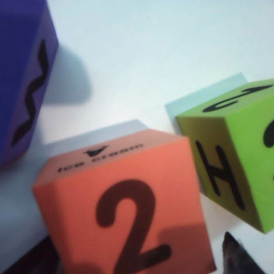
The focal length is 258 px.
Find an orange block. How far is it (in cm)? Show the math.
Pixel: (124, 211)
Opposite edges: (47, 228), (199, 197)
Apparent span = √((199 - 47)² + (228 - 197)²) = 155 px
Actual span ≈ 4.8 cm
Depth = focal length × actual span / apparent span = 258 × 4.8 / 155 = 8.0 cm
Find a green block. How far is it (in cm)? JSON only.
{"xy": [264, 160], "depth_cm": 9.7}
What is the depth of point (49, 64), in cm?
10.4
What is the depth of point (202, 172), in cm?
13.6
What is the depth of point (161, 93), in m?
0.133
